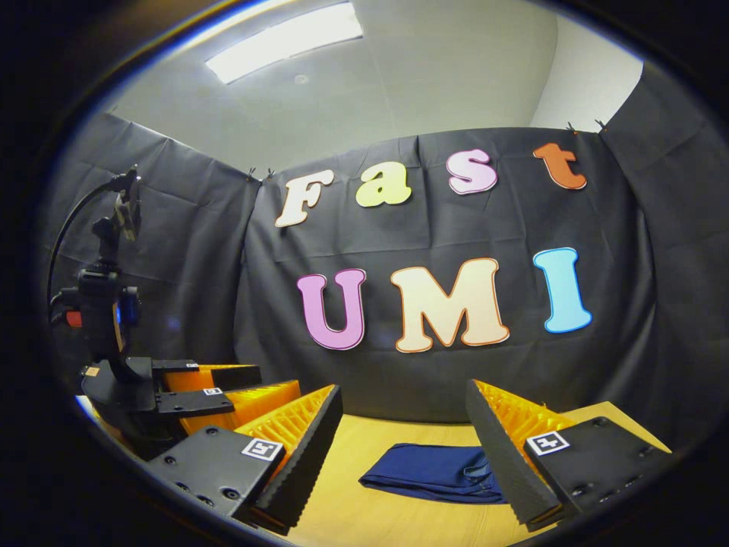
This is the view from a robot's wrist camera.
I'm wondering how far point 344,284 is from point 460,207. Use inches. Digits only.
21.7
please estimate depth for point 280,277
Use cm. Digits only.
102.4
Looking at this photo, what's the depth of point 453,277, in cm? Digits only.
76.8
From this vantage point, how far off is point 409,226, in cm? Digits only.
87.6
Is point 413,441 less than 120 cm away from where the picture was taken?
yes
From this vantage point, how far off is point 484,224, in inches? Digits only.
30.6
